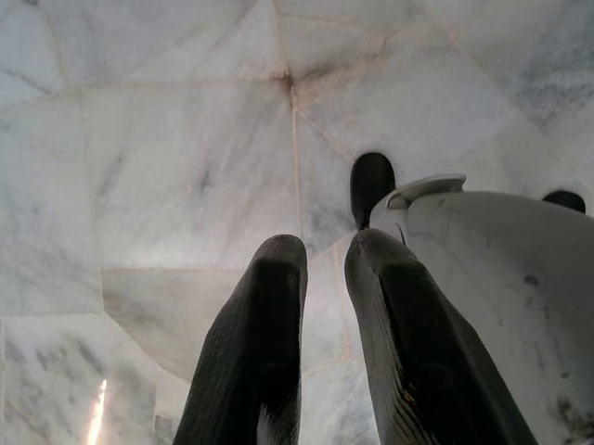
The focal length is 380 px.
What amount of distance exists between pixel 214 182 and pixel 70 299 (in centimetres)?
38.7

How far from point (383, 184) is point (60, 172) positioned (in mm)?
595

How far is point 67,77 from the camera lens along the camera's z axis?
67.6 centimetres

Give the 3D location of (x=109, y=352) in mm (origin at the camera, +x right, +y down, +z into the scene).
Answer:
(-381, 260, 752)

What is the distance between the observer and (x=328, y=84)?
2.047 ft

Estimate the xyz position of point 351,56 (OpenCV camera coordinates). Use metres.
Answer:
(0.085, -0.273, 0.614)

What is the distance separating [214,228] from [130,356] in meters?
0.32

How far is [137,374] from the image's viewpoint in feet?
2.46

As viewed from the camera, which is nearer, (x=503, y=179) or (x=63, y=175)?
(x=503, y=179)

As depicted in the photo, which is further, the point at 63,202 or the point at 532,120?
the point at 63,202

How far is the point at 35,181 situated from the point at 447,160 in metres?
0.75

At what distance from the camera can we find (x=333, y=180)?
0.64m

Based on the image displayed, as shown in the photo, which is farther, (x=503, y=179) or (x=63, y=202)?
(x=63, y=202)

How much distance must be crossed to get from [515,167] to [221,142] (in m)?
0.49

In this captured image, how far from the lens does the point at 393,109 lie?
61.8cm

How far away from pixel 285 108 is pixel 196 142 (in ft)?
0.55

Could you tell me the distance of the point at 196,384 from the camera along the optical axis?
2.45 inches

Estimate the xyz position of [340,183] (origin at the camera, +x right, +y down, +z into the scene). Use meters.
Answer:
(0.069, -0.068, 0.644)

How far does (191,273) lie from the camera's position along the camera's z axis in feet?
2.31

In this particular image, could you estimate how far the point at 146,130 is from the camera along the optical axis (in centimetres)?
67.3

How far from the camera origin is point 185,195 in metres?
0.68
